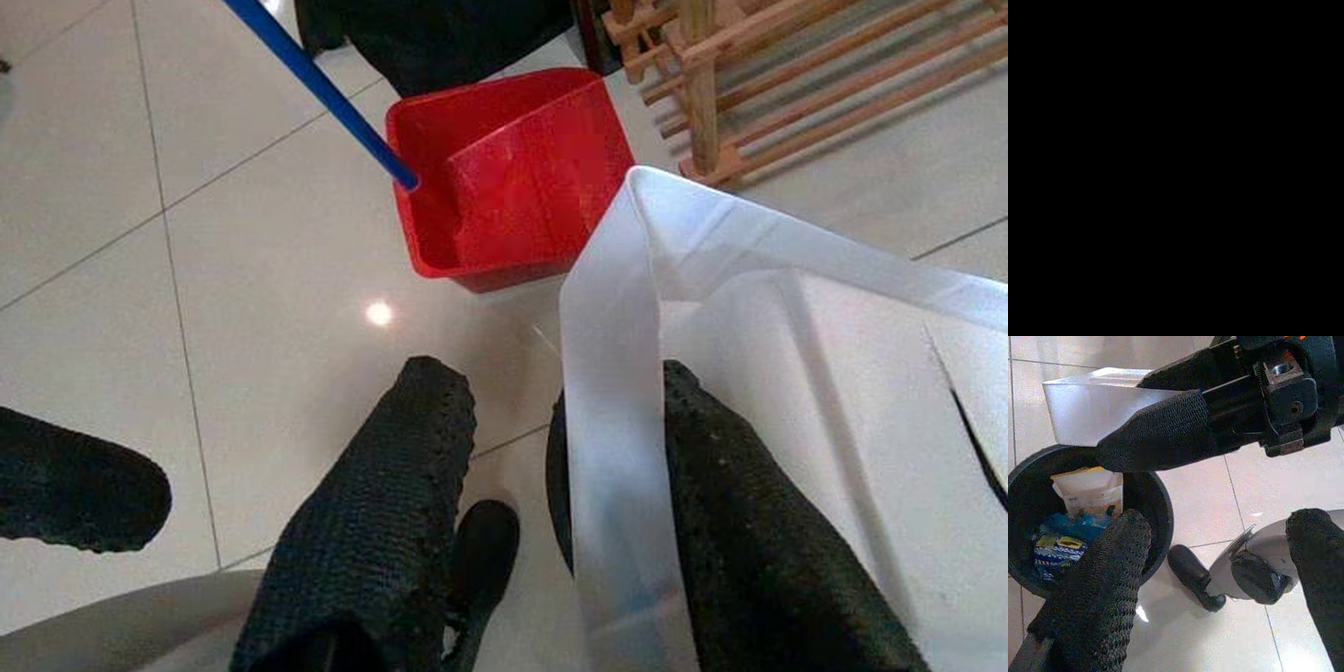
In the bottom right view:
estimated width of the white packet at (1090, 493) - 0.11 m
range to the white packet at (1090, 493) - 0.51 m
